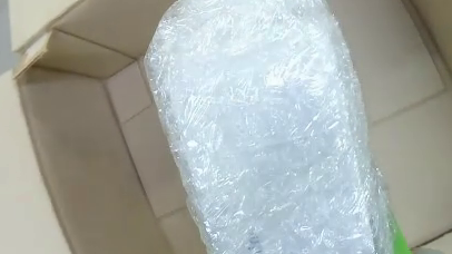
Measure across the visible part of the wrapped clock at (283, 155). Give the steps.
Actual size ≈ 5.0 cm
Edge pixels: (184, 188), (367, 129)
Size in the image = √((367 − 184)² + (188 − 129)²) = 192 px
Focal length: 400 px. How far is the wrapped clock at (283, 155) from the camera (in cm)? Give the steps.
Distance = focal length × actual size / size in the image = 400 × 5.0 / 192 = 10.4 cm
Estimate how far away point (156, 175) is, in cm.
30.4
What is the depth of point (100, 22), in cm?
24.0
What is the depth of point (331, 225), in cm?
10.2
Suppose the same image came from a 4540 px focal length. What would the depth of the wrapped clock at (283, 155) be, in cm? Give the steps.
Distance = focal length × actual size / size in the image = 4540 × 5.0 / 192 = 118.2 cm
